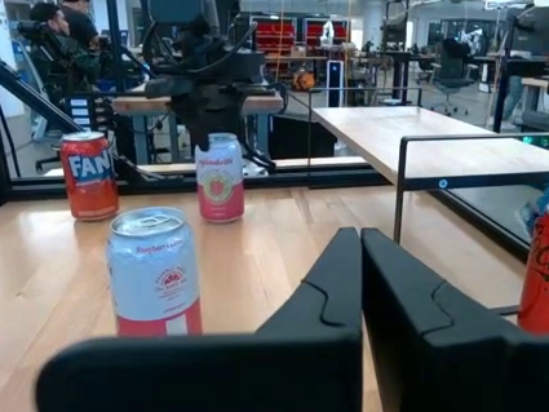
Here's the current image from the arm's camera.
Query: How long is the pink can at [220, 189], measured along its longest visible side (inches)?
Result: 5.0 in
Query: At what distance from the camera does the pink can at [220, 189] appear (inches)?
Result: 23.1 in
Query: The pink can at [220, 189]: how wide (inches)?
Result: 2.4 in
